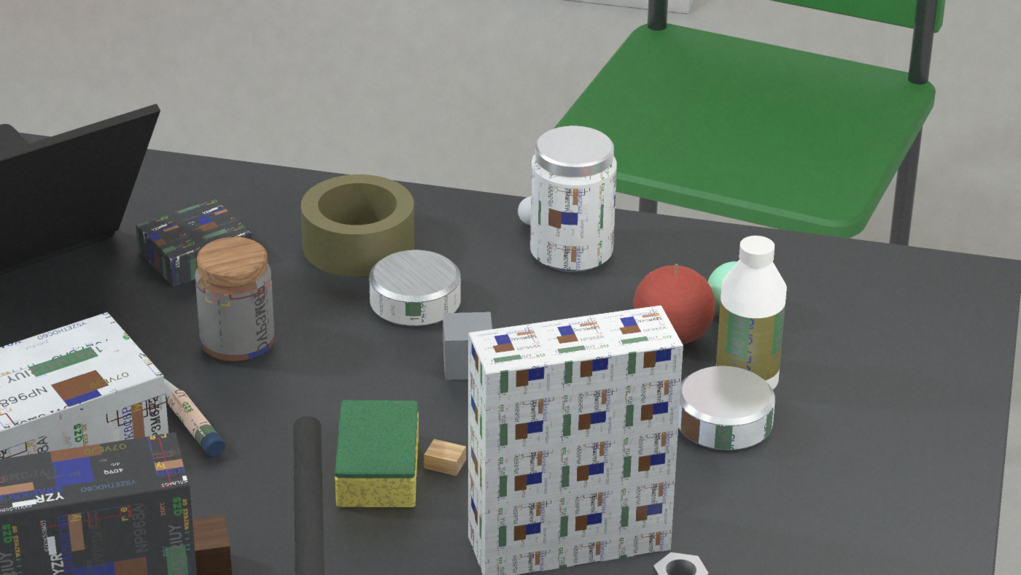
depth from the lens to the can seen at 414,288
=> 7.4 ft
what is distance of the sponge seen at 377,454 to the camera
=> 6.8 ft
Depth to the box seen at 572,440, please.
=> 6.3 ft
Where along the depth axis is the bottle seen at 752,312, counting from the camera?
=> 7.0 ft
